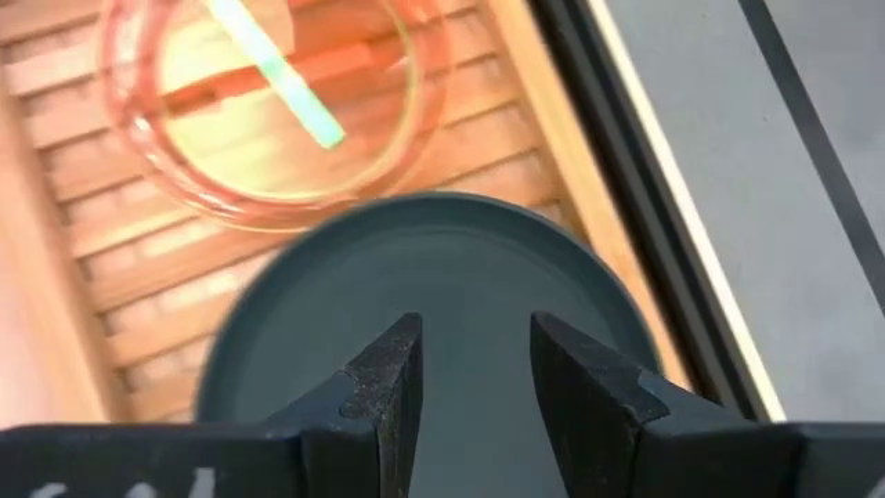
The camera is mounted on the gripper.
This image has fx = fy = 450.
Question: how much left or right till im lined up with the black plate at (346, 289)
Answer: Left 5.4 cm

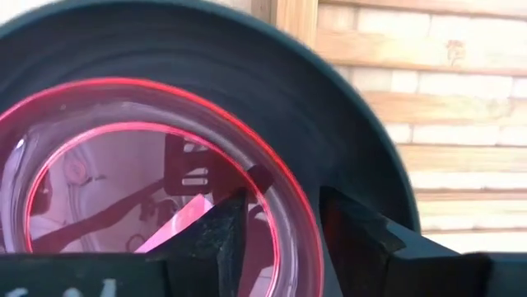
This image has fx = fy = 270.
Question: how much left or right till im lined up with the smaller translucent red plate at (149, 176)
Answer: Left 5.7 cm

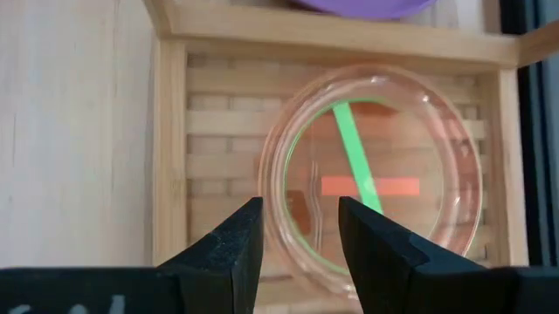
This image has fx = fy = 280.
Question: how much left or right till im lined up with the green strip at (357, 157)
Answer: Right 4.3 cm

